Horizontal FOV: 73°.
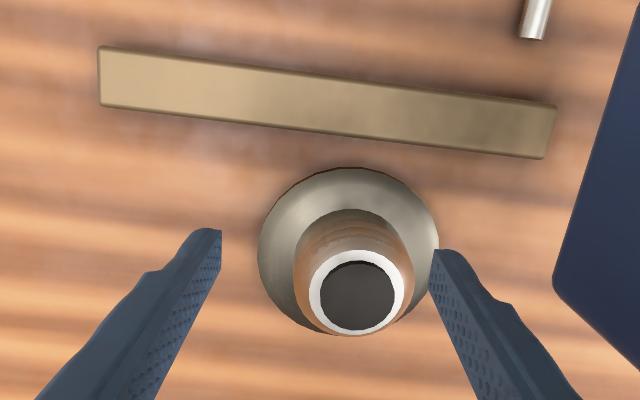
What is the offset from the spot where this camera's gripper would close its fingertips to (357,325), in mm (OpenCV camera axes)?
(15, 35, 30)

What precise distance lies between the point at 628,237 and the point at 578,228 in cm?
2.2

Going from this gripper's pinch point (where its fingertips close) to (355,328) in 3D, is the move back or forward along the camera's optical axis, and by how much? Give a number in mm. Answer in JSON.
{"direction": "forward", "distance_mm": 32}

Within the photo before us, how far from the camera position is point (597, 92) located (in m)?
0.220

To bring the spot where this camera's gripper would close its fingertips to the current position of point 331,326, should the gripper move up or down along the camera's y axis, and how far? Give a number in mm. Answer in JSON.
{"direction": "down", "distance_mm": 37}

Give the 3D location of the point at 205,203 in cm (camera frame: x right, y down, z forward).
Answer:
(-6.1, 0.2, 23.1)

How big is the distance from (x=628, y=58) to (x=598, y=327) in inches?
3.34

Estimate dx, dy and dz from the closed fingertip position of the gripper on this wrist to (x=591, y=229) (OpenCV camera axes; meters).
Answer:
(0.087, -0.013, -0.024)

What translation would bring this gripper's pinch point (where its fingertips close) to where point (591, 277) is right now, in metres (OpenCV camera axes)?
(0.086, 0.002, -0.027)

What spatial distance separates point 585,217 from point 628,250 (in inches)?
0.86

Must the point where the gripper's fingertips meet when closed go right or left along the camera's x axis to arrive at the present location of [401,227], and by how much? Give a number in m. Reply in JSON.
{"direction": "right", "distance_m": 0.040}

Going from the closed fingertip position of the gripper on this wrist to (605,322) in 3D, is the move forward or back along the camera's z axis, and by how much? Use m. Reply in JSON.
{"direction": "back", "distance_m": 0.035}

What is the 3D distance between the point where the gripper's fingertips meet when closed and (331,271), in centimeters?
2.8

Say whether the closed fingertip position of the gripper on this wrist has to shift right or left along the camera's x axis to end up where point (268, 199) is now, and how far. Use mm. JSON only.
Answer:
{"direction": "left", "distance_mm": 30}

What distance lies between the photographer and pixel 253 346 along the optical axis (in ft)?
0.848

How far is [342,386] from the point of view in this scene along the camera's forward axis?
269mm

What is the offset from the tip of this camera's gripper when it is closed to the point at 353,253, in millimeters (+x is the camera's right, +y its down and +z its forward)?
(12, 1, 25)

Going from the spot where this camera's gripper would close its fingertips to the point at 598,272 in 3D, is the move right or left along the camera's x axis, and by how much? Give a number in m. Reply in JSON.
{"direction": "right", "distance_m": 0.086}

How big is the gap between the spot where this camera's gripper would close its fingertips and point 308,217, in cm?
5.8

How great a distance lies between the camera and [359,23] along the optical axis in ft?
0.677
